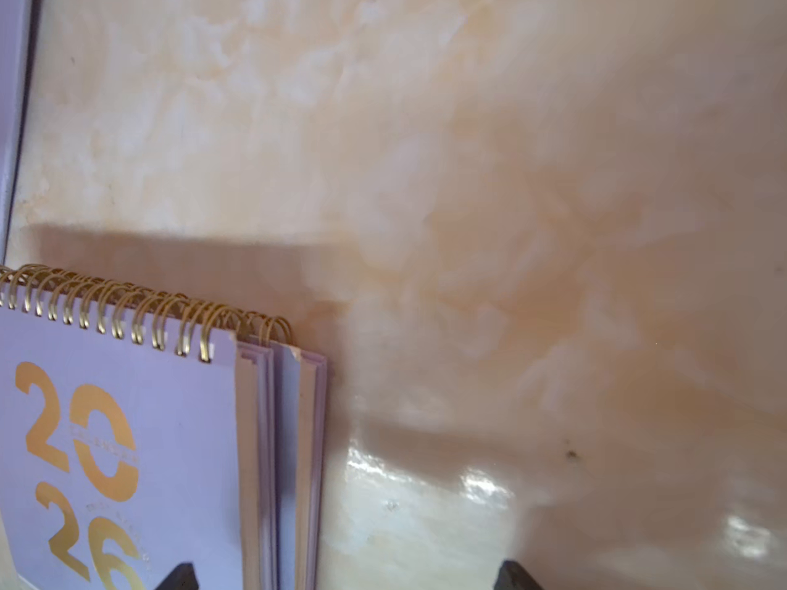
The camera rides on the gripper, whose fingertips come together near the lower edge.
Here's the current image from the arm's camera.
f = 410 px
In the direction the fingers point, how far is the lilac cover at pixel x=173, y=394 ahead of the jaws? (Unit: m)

Moving straight along its axis, the tool tip reaches the level of the lilac cover at pixel x=173, y=394 after 0.029 metres.

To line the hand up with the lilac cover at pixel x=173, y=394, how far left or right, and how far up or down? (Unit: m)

Before approaching the lilac cover at pixel x=173, y=394, the arm must first move 0.045 metres left and 0.031 metres up.

